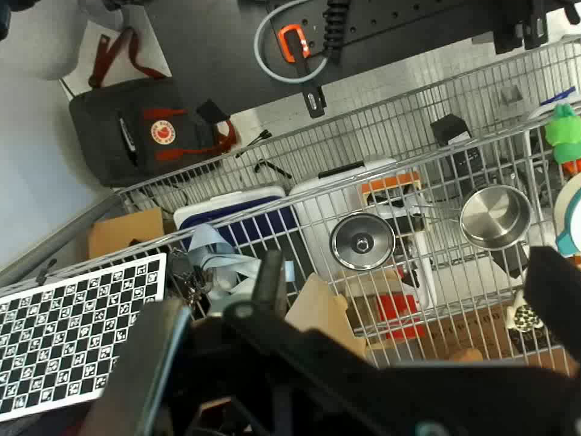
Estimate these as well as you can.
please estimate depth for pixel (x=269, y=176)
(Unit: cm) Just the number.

143.1

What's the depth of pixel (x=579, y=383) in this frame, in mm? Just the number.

75

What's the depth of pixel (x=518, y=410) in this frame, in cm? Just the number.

8.0

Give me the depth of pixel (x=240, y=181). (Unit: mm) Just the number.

1446

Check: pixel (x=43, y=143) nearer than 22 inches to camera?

No

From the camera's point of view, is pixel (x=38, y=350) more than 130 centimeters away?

No

